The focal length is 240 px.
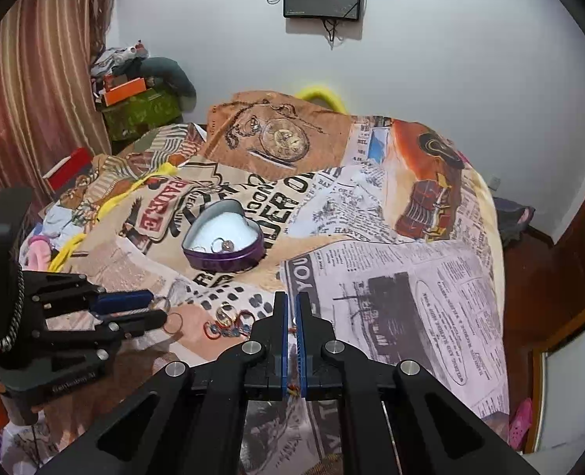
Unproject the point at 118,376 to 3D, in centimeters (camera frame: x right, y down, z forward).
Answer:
(-14.7, 11.9, 13.9)

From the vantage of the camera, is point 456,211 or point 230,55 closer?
point 456,211

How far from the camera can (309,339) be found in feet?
0.28

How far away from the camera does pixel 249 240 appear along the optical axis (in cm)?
29.1

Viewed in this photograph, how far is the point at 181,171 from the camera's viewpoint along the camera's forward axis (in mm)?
526

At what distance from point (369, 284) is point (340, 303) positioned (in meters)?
0.04

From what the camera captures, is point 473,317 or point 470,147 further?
point 470,147

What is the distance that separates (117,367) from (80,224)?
685 millimetres

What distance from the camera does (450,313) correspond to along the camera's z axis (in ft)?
0.72

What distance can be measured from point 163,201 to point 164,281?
0.503 ft

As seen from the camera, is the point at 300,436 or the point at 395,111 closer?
the point at 300,436

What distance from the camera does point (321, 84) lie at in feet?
3.81

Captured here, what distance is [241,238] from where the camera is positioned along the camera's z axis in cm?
29.2

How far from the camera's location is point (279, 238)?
0.32 m

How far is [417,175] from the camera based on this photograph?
0.50 meters

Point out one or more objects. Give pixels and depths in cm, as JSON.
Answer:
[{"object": "newspaper-print blanket", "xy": [411, 294], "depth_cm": 24.0}, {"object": "plain white wall", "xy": [430, 60], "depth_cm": 83.4}]

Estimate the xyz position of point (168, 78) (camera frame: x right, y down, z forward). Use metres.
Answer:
(-0.801, -1.042, 1.167)

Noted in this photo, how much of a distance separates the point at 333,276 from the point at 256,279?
78mm
